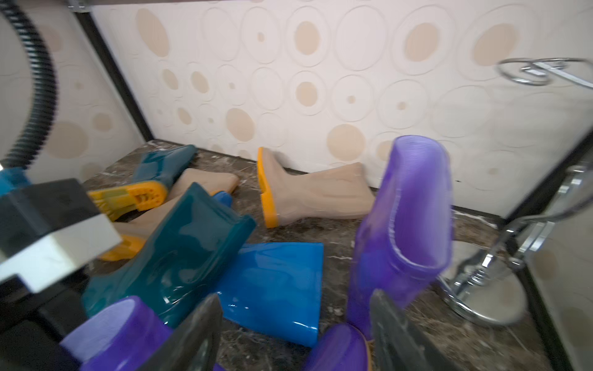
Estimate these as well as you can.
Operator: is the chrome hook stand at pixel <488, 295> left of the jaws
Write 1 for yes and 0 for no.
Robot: 0
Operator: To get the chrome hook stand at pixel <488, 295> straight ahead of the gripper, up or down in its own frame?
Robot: The gripper should go down.
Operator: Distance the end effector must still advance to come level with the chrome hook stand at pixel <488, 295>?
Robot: Roughly 17.8 centimeters ahead of the tips.
